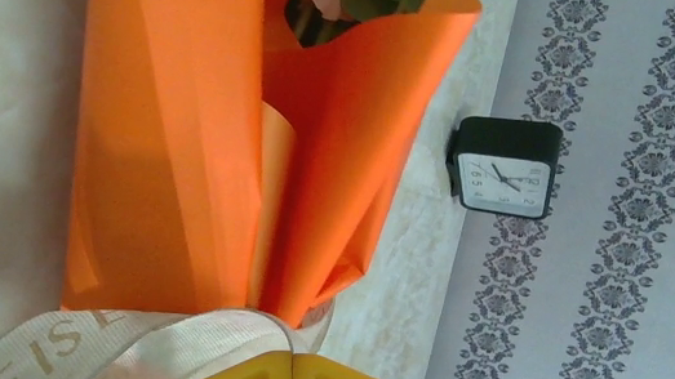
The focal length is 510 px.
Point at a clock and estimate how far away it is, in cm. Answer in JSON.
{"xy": [501, 160], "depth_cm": 50.0}
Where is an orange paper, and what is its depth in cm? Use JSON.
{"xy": [207, 209], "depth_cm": 12.5}
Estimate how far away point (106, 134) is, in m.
0.118
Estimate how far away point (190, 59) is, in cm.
11.5
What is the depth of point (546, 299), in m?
0.705
